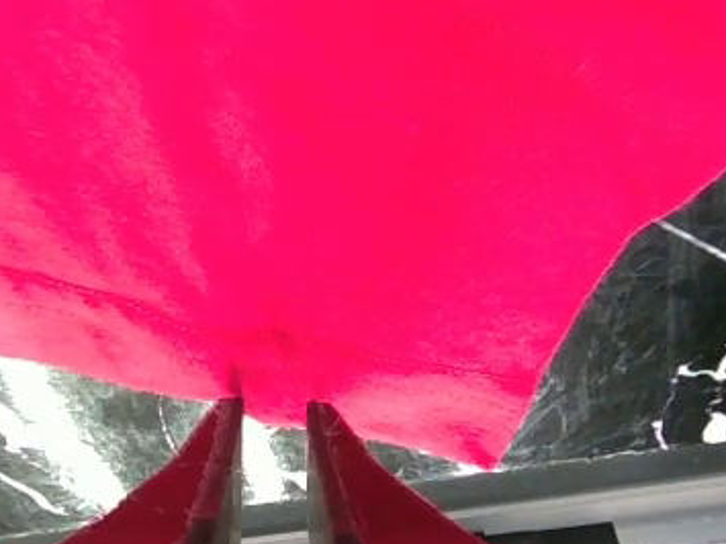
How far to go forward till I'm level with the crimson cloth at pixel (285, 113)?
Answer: 1.6 cm.
